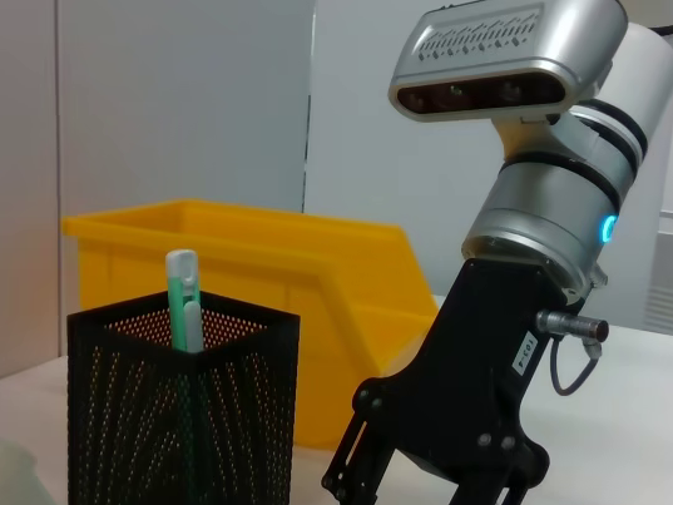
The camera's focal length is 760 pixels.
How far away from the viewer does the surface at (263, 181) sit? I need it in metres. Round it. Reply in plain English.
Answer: Estimated at 0.84 metres.
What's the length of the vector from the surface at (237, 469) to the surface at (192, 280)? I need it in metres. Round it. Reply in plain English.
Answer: 0.09 metres
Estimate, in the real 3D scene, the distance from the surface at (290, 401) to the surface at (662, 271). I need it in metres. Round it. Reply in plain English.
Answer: I get 1.60 metres.
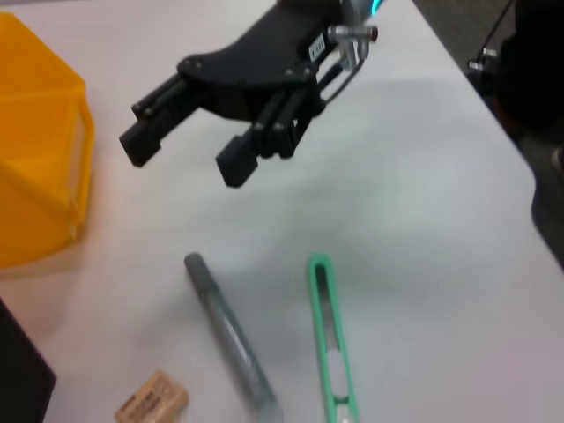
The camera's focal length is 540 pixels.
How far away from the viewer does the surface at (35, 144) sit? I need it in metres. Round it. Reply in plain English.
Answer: Estimated at 0.43 metres.
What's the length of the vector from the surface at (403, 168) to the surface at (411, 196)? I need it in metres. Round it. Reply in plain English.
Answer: 0.03 metres
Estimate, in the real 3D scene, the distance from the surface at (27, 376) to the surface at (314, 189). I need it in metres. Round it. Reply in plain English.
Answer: I get 0.23 metres.
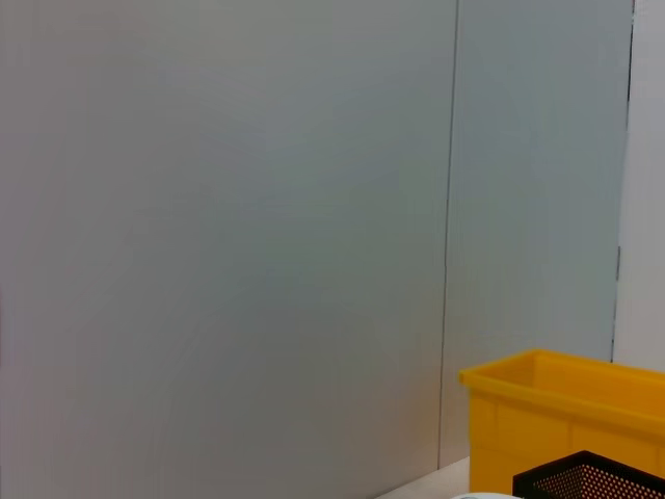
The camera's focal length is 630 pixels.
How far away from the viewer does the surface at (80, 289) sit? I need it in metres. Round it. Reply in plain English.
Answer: Estimated at 0.38 metres.
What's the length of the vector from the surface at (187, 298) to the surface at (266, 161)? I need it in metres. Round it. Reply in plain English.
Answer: 0.11 metres
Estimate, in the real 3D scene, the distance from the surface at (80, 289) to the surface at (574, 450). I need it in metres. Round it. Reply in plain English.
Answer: I get 0.37 metres.
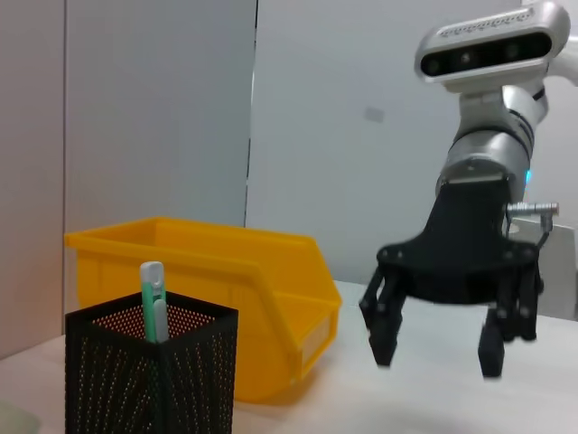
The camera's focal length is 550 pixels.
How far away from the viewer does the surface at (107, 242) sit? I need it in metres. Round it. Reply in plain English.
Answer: Estimated at 0.46 metres.
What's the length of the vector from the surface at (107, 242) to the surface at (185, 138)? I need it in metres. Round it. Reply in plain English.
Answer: 0.30 metres
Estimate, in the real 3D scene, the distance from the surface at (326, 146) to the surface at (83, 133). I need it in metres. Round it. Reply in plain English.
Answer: I get 0.44 metres.
